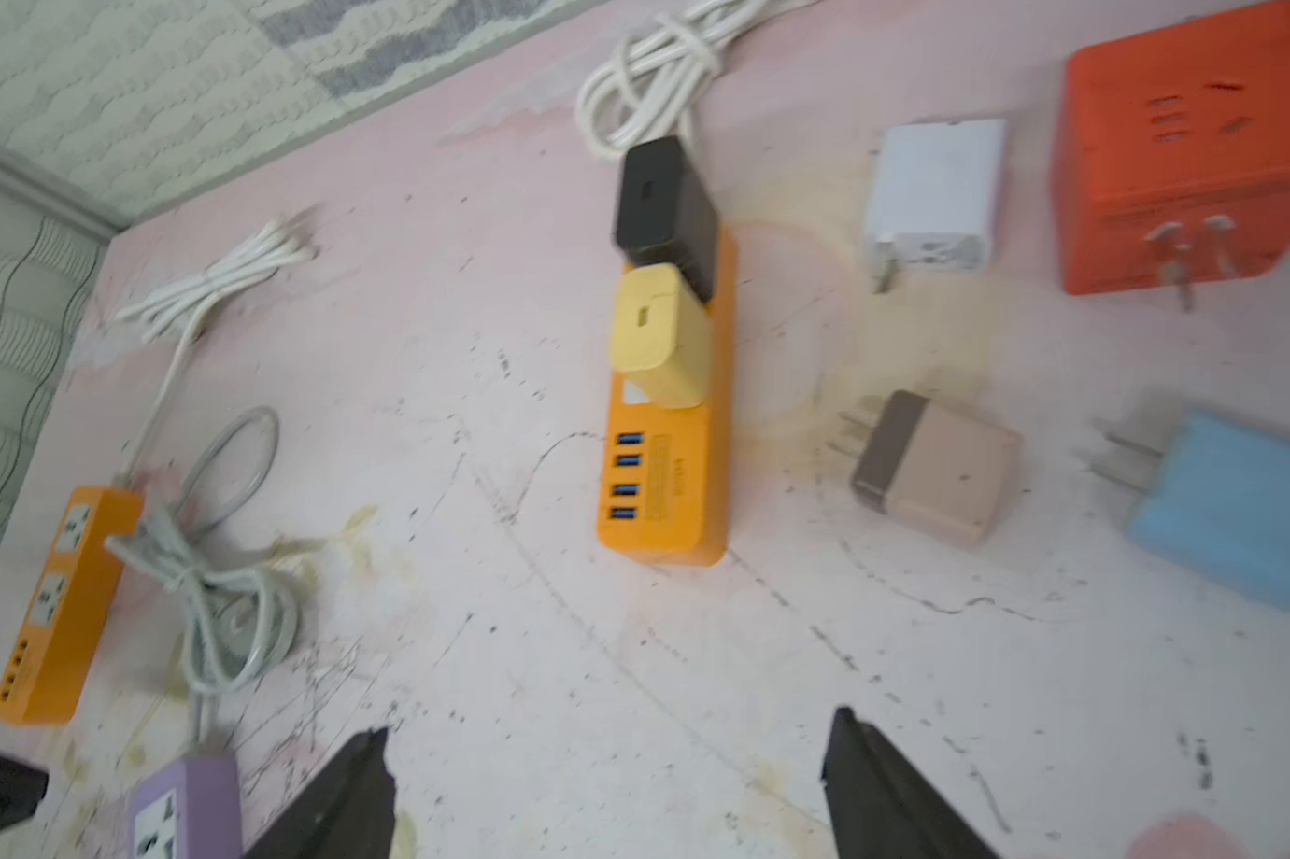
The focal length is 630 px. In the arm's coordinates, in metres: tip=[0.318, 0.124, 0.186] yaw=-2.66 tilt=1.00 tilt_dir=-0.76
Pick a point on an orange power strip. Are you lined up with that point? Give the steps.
Orange power strip: at (672, 448)
Where the gripper would land if lowered straight down: (815, 755)
Gap right in the picture ~ -0.038 m
Gap up in the picture ~ 0.108 m
Picture right, in the arm's axes = (cos(yaw), sin(yaw)) = (cos(-2.66), sin(-2.66)) = (-0.886, -0.463)
Picture up, in the arm's axes = (-sin(yaw), cos(yaw)) = (0.463, -0.886)
Move = gap right * picture right + gap up * picture up = -0.038 * (-0.886, -0.463) + 0.108 * (0.463, -0.886) = (0.084, -0.078) m
Goal = tip + move = (0.318, 0.124) + (0.084, -0.078) = (0.402, 0.046) m
Distance to move = sqrt(0.084**2 + (-0.078)**2) = 0.115 m
Lined up (within 0.02 m)? 0.115 >= 0.02, so no
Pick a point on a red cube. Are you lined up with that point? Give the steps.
Red cube: at (1195, 147)
Where the gripper would land if lowered straight down: (815, 755)
Gap right in the picture ~ 0.145 m
Gap up in the picture ~ 0.154 m
Picture right, in the arm's axes = (cos(yaw), sin(yaw)) = (cos(-2.66), sin(-2.66)) = (-0.886, -0.463)
Picture up, in the arm's axes = (-sin(yaw), cos(yaw)) = (0.463, -0.886)
Move = gap right * picture right + gap up * picture up = 0.145 * (-0.886, -0.463) + 0.154 * (0.463, -0.886) = (-0.057, -0.204) m
Goal = tip + move = (0.318, 0.124) + (-0.057, -0.204) = (0.261, -0.080) m
Distance to move = sqrt((-0.057)**2 + (-0.204)**2) = 0.212 m
Lined up (within 0.02 m)? 0.212 >= 0.02, so no
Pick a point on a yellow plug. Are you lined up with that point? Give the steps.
Yellow plug: at (662, 331)
Where the gripper would land if lowered straight down: (815, 755)
Gap right in the picture ~ -0.025 m
Gap up in the picture ~ 0.134 m
Picture right, in the arm's axes = (cos(yaw), sin(yaw)) = (cos(-2.66), sin(-2.66)) = (-0.886, -0.463)
Picture up, in the arm's axes = (-sin(yaw), cos(yaw)) = (0.463, -0.886)
Move = gap right * picture right + gap up * picture up = -0.025 * (-0.886, -0.463) + 0.134 * (0.463, -0.886) = (0.084, -0.107) m
Goal = tip + move = (0.318, 0.124) + (0.084, -0.107) = (0.402, 0.017) m
Distance to move = sqrt(0.084**2 + (-0.107)**2) = 0.136 m
Lined up (within 0.02 m)? 0.136 >= 0.02, so no
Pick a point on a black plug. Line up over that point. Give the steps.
Black plug: at (665, 210)
Where the gripper would land if lowered straight down: (815, 755)
Gap right in the picture ~ -0.017 m
Gap up in the picture ~ 0.178 m
Picture right, in the arm's axes = (cos(yaw), sin(yaw)) = (cos(-2.66), sin(-2.66)) = (-0.886, -0.463)
Picture up, in the arm's axes = (-sin(yaw), cos(yaw)) = (0.463, -0.886)
Move = gap right * picture right + gap up * picture up = -0.017 * (-0.886, -0.463) + 0.178 * (0.463, -0.886) = (0.097, -0.150) m
Goal = tip + move = (0.318, 0.124) + (0.097, -0.150) = (0.415, -0.026) m
Distance to move = sqrt(0.097**2 + (-0.150)**2) = 0.179 m
Lined up to begin with (within 0.02 m)? 0.179 >= 0.02, so no
